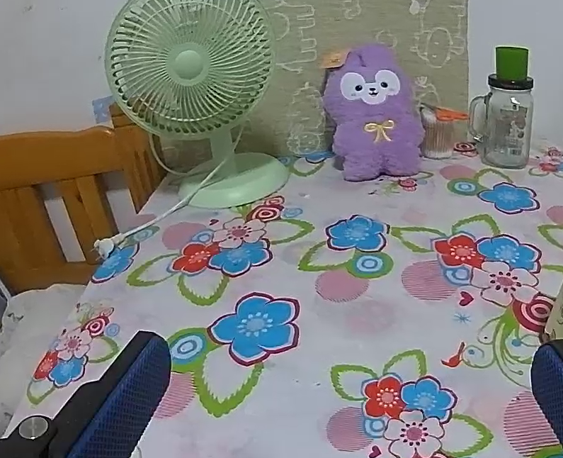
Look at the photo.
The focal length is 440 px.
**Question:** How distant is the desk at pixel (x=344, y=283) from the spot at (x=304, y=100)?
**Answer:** I'd say 411 mm.

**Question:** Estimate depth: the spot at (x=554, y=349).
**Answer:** Around 94 mm.

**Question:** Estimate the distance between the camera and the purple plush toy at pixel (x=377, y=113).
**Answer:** It's about 615 mm away.

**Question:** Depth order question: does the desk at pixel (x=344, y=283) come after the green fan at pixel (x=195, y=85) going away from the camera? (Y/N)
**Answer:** N

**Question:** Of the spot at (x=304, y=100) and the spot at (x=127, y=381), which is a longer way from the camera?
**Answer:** The spot at (x=304, y=100), I'd say.

